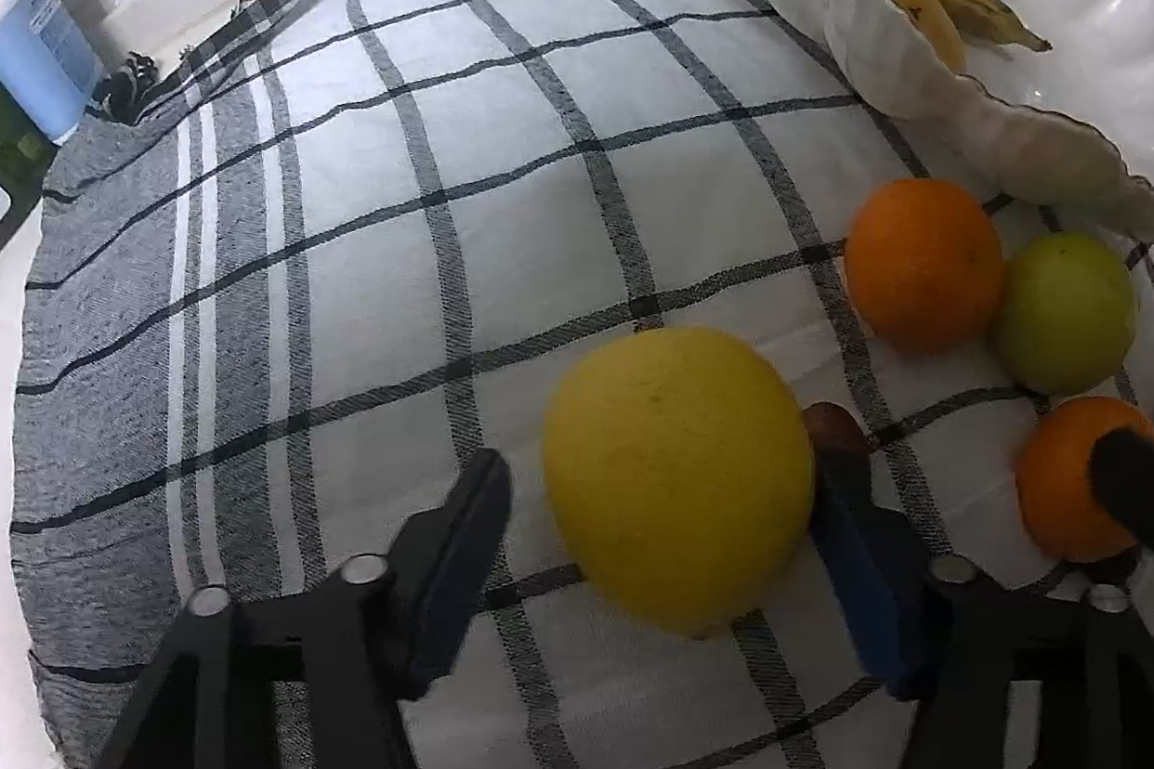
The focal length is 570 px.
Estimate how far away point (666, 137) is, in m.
0.188
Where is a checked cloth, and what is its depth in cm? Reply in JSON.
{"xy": [489, 144], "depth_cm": 18.6}
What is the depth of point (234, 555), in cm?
12.2
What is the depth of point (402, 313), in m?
0.158
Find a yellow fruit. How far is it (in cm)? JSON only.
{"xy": [675, 437], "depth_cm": 9.3}
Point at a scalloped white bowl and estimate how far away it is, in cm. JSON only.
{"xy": [1129, 123], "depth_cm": 20.0}
